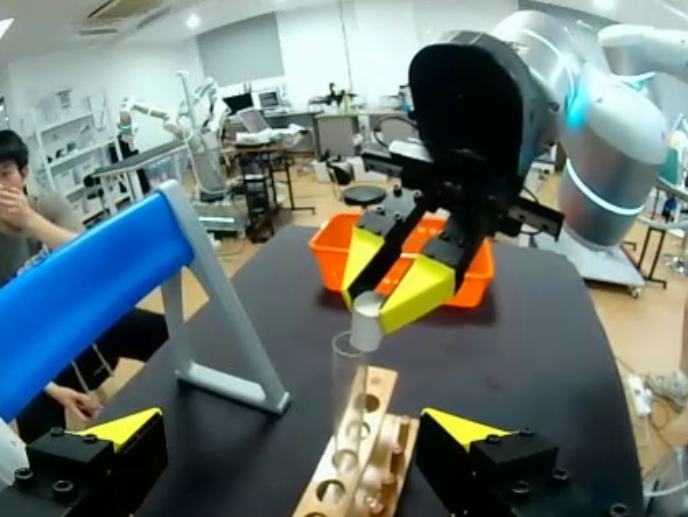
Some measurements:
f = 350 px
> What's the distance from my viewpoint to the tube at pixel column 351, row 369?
0.180 m
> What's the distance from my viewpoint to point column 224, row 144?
2.706 m
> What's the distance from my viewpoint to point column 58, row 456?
0.048 m
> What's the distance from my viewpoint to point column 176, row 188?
0.281 m
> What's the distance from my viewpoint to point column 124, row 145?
4.075 m
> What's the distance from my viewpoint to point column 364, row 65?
4.557 m
